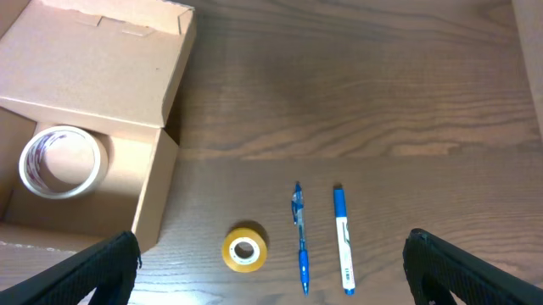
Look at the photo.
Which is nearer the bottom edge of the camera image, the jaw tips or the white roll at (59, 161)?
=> the jaw tips
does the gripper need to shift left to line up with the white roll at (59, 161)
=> yes
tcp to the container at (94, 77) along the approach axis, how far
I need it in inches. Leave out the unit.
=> 8.9
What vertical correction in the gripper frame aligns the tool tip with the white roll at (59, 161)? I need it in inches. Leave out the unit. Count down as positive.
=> 3.5
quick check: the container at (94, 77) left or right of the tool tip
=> left
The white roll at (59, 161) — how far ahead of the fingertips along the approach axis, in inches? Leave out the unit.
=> 9.5
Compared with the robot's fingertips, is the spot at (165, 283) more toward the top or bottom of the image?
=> bottom
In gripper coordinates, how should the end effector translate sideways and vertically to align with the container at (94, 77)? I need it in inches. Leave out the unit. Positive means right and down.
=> -7.4, -0.8
